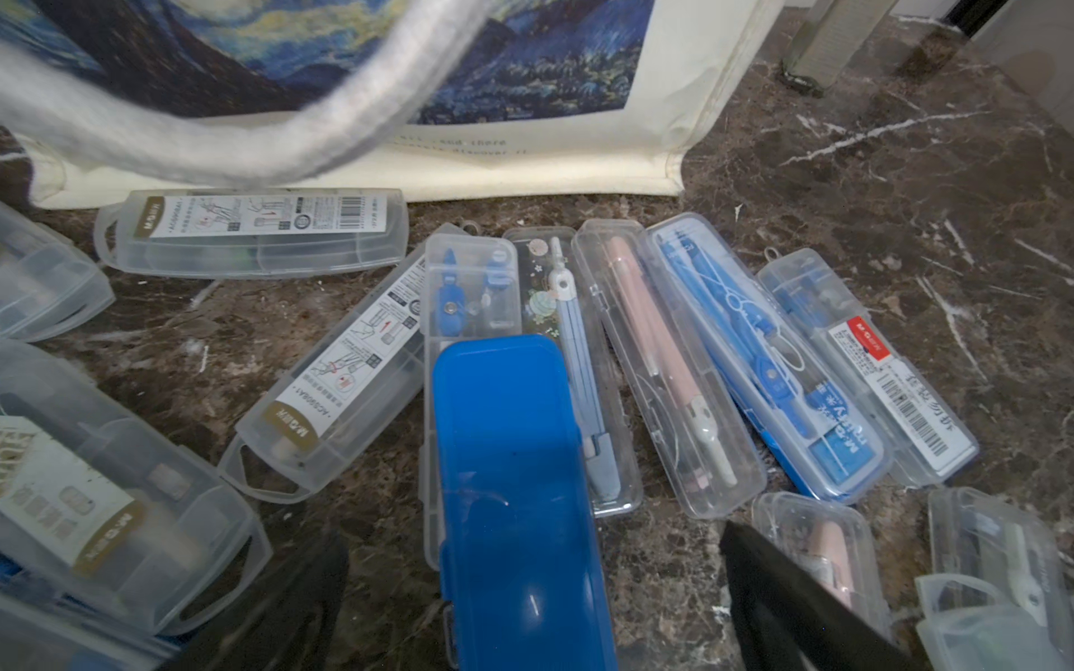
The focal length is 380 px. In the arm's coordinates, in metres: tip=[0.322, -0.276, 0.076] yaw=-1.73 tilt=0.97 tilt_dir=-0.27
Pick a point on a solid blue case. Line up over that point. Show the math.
Solid blue case: pixel (511, 494)
Going straight down, the gripper lands at: (517, 547)
Error right in the image ≈ -0.003 m
Error up in the image ≈ 0.016 m
Image right, in the arm's axes = (cos(yaw), sin(yaw)) = (cos(-1.73), sin(-1.73)) = (-0.159, -0.987)
Image up, in the arm's axes = (-sin(yaw), cos(yaw)) = (0.987, -0.159)
Move = error right × image right + error up × image up = -0.003 × (-0.159, -0.987) + 0.016 × (0.987, -0.159) = (0.016, 0.000) m
Target = tip + move = (0.322, -0.276) + (0.016, 0.000) = (0.338, -0.276) m
Length of the move = √(0.016² + 0.000²) = 0.016 m
Lined up before moving (within 0.02 m)? 0.016 < 0.02, so yes
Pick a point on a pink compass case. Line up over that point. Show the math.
Pink compass case: pixel (668, 372)
Going straight down, the gripper lands at: (517, 547)
Error right in the image ≈ 0.071 m
Error up in the image ≈ 0.067 m
Image right, in the arm's axes = (cos(yaw), sin(yaw)) = (cos(-1.73), sin(-1.73)) = (-0.159, -0.987)
Image up, in the arm's axes = (-sin(yaw), cos(yaw)) = (0.987, -0.159)
Move = error right × image right + error up × image up = 0.071 × (-0.159, -0.987) + 0.067 × (0.987, -0.159) = (0.055, -0.081) m
Target = tip + move = (0.322, -0.276) + (0.055, -0.081) = (0.377, -0.357) m
Length of the move = √(0.055² + (-0.081)²) = 0.098 m
Lined up before moving (within 0.02 m)? 0.098 ≥ 0.02, so no
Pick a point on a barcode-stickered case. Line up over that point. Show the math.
Barcode-stickered case: pixel (871, 367)
Going straight down, the gripper lands at: (517, 547)
Error right in the image ≈ 0.184 m
Error up in the image ≈ 0.076 m
Image right, in the arm's axes = (cos(yaw), sin(yaw)) = (cos(-1.73), sin(-1.73)) = (-0.159, -0.987)
Image up, in the arm's axes = (-sin(yaw), cos(yaw)) = (0.987, -0.159)
Move = error right × image right + error up × image up = 0.184 × (-0.159, -0.987) + 0.076 × (0.987, -0.159) = (0.046, -0.194) m
Target = tip + move = (0.322, -0.276) + (0.046, -0.194) = (0.368, -0.470) m
Length of the move = √(0.046² + (-0.194)²) = 0.199 m
Lined up before moving (within 0.02 m)? 0.199 ≥ 0.02, so no
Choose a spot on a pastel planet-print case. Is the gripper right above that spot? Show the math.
Pastel planet-print case: pixel (544, 301)
Going straight down, the gripper lands at: (517, 547)
Error right in the image ≈ 0.014 m
Error up in the image ≈ 0.102 m
Image right, in the arm's axes = (cos(yaw), sin(yaw)) = (cos(-1.73), sin(-1.73)) = (-0.159, -0.987)
Image up, in the arm's axes = (-sin(yaw), cos(yaw)) = (0.987, -0.159)
Move = error right × image right + error up × image up = 0.014 × (-0.159, -0.987) + 0.102 × (0.987, -0.159) = (0.098, -0.030) m
Target = tip + move = (0.322, -0.276) + (0.098, -0.030) = (0.420, -0.306) m
Length of the move = √(0.098² + (-0.030)²) = 0.102 m
Lined up (within 0.02 m)? 0.102 ≥ 0.02, so no
